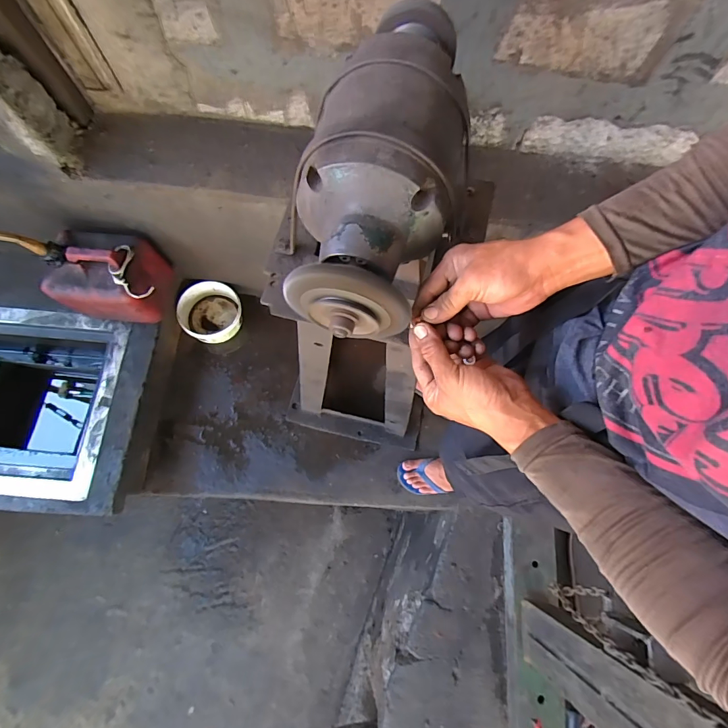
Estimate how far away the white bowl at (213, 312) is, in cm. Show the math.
Edges: (175, 312), (242, 312)
Real size ≈ 23.1 cm
Size in pixels = 242 − 175 = 67 px
Focal length ≈ 390 px
Depth = focal length × real size ÷ size in pixels = 390 × 23.1 ÷ 67 = 134.5 cm
